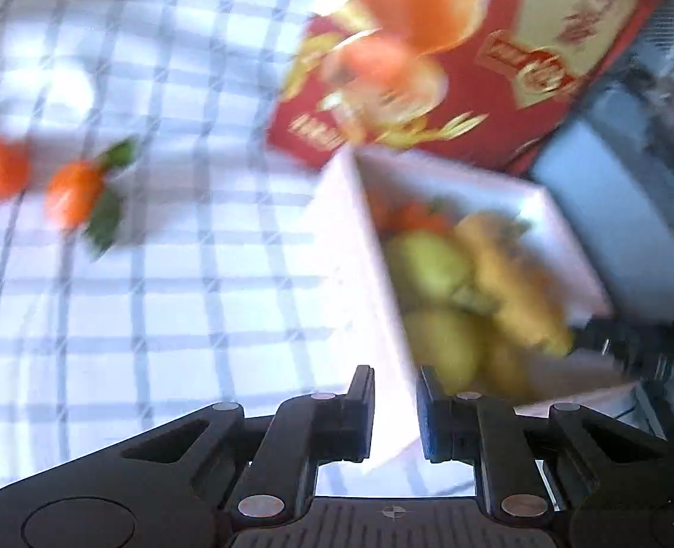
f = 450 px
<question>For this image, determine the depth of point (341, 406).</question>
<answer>101 mm</answer>
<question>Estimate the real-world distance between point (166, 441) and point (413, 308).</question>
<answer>188 mm</answer>
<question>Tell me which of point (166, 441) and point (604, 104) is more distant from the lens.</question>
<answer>point (604, 104)</answer>
